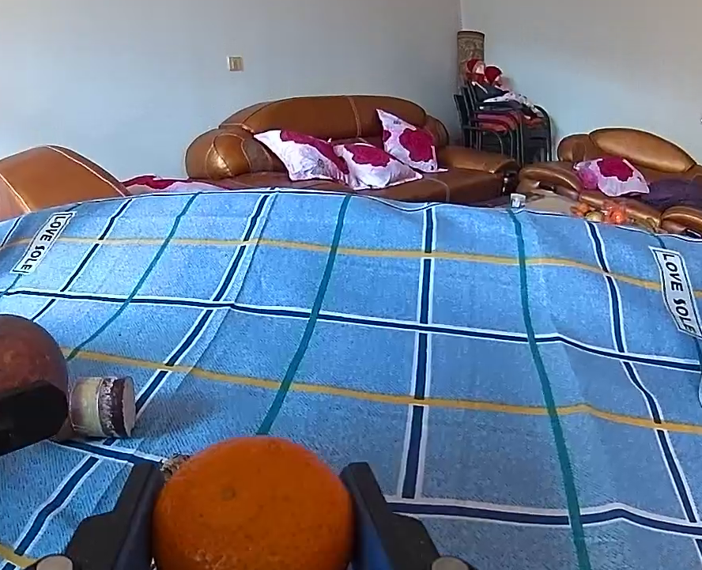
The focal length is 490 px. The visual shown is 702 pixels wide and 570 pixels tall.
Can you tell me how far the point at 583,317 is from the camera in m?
0.346

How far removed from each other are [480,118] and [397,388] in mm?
3933

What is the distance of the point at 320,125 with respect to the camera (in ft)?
9.274

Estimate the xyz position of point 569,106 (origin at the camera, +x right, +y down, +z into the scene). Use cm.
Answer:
(194.5, -156.2, 371.3)

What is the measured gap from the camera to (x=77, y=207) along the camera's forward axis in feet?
1.588

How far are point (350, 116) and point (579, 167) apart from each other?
163.8 centimetres

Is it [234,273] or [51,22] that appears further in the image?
[51,22]

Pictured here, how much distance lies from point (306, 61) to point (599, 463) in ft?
10.651

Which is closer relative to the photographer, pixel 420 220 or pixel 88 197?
pixel 420 220

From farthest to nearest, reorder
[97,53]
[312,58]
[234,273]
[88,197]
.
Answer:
[312,58] > [97,53] > [88,197] > [234,273]

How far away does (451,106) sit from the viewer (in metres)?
4.203

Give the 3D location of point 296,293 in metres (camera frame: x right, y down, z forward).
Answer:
(-0.041, 0.007, 0.364)

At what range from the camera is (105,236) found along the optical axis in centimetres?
44.0

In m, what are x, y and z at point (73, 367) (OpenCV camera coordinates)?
(-0.184, 0.052, 0.282)

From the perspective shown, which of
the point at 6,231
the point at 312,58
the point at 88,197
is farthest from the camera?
the point at 312,58

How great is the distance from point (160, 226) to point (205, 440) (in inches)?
10.97

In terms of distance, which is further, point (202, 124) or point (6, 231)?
point (202, 124)

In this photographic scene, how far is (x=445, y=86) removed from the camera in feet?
13.533

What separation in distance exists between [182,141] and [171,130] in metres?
0.094

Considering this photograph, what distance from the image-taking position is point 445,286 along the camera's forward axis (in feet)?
1.228

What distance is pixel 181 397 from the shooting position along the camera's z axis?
0.262 m

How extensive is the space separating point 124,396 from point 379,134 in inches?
121.92

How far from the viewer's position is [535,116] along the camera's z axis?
3.712m
